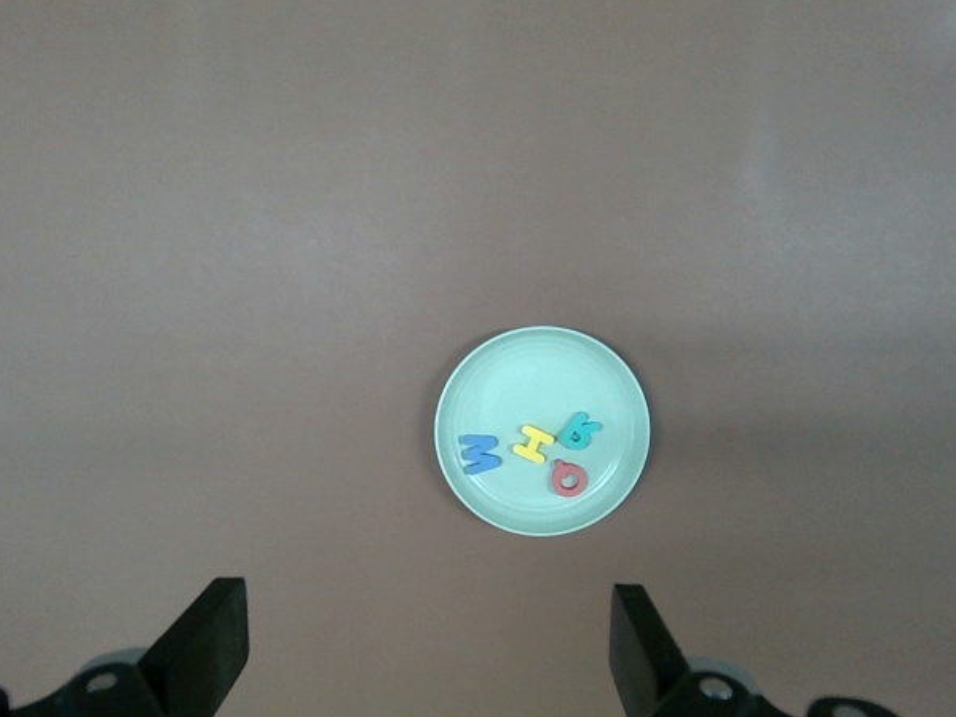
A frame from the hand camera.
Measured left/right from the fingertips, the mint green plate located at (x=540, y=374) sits 7.7 cm to the right.
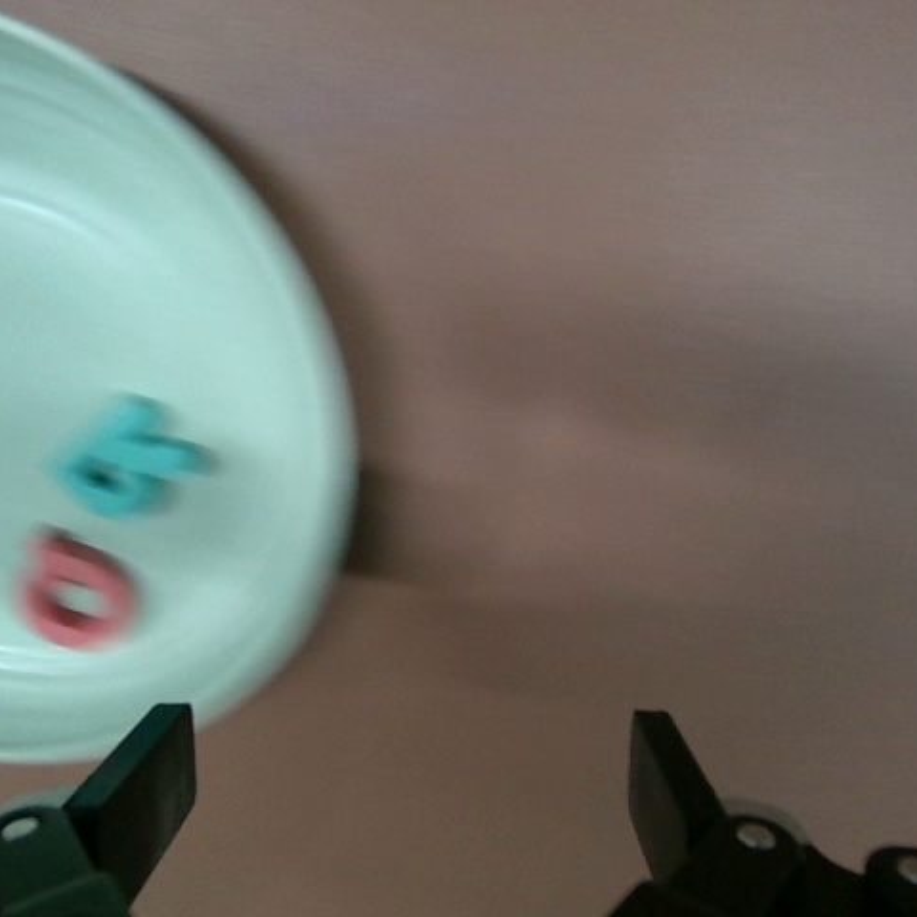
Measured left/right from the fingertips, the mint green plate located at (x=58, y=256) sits 9.4 cm to the left.
